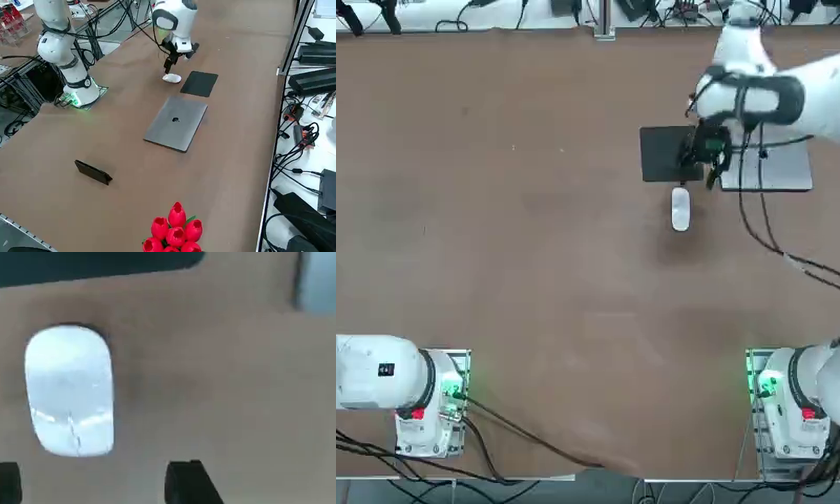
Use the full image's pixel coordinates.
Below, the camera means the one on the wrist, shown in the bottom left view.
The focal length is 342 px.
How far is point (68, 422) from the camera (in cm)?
23.2
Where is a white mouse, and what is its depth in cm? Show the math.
Position in the image: (70, 391)
Edge pixels: (26, 393), (112, 389)
Apparent size = √((112 − 26)² + (393 − 389)²) = 86 px
Actual size ≈ 5.7 cm
Depth = focal length × actual size / apparent size = 342 × 5.7 / 86 = 22.7 cm
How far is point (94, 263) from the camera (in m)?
0.201
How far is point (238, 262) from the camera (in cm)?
19.7
